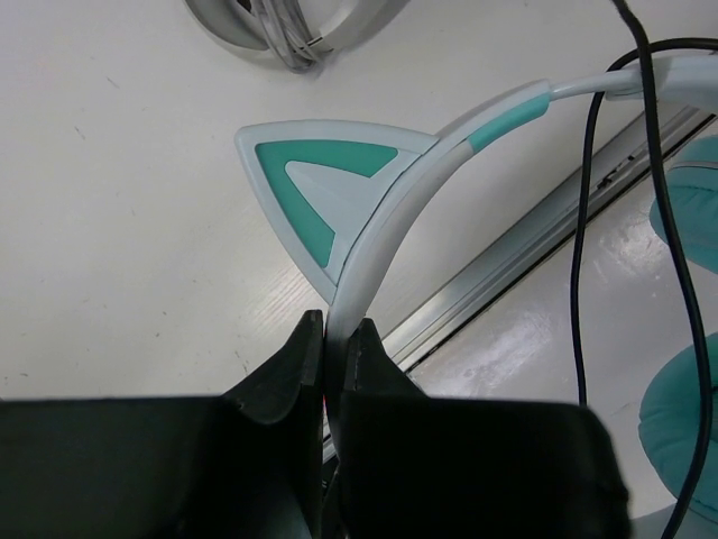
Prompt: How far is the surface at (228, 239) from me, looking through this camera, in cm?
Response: 44.8 cm

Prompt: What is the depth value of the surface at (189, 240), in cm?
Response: 45.5 cm

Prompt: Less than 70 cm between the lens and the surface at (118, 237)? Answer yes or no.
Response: yes

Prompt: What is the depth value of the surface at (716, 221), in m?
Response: 0.126 m

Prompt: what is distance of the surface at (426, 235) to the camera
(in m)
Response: 0.416 m

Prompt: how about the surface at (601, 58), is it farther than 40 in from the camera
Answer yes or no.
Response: no

